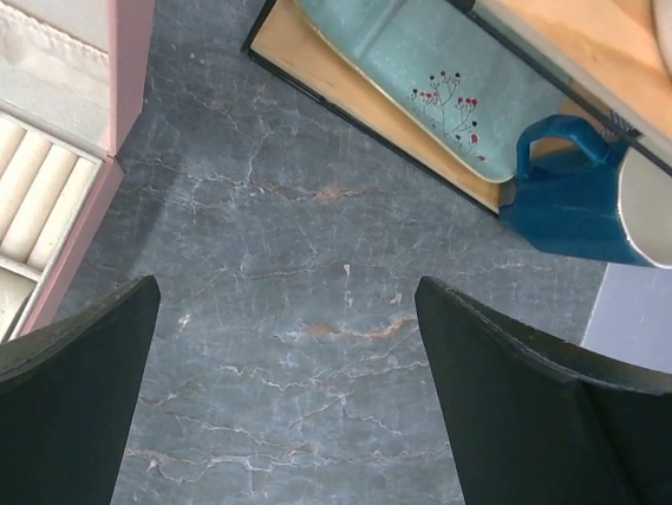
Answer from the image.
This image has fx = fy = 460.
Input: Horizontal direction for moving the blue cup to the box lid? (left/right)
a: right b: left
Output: b
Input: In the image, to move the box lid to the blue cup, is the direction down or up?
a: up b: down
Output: b
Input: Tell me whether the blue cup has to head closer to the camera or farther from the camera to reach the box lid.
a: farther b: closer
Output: b
